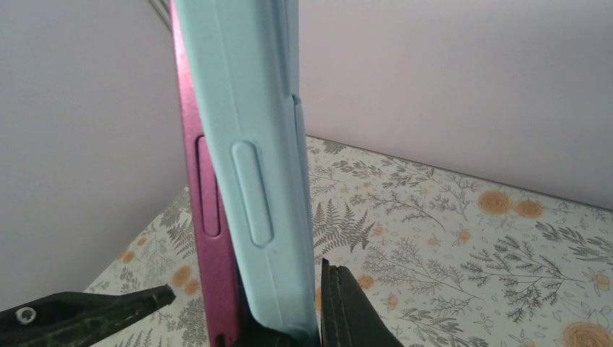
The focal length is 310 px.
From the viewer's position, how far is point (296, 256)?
0.05 meters

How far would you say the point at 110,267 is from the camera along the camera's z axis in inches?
25.81

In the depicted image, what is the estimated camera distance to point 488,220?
0.42 m

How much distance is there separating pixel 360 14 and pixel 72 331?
0.40 metres

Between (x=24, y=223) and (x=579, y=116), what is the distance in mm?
877

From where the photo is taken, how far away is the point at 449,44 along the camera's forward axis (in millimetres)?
341

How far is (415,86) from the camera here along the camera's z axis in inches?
16.32

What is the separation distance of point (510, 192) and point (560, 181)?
5.7cm

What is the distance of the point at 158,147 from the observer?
28.67 inches

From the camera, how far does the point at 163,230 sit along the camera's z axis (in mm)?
667

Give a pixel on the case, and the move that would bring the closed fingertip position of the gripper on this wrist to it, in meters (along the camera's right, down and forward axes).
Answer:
[264,144], offset (-0.008, -0.038, -0.050)

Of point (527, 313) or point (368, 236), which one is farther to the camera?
point (368, 236)

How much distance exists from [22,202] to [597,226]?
0.90m

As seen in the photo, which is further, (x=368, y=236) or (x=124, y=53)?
(x=124, y=53)

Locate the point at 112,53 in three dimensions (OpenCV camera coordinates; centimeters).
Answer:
(-39.1, -24.5, 61.5)

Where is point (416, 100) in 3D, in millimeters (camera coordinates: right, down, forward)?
(152, -106, 433)

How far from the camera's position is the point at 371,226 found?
0.48m

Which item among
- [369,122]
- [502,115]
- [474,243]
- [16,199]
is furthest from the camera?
[16,199]

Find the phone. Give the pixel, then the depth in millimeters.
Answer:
(201, 188), 52 millimeters
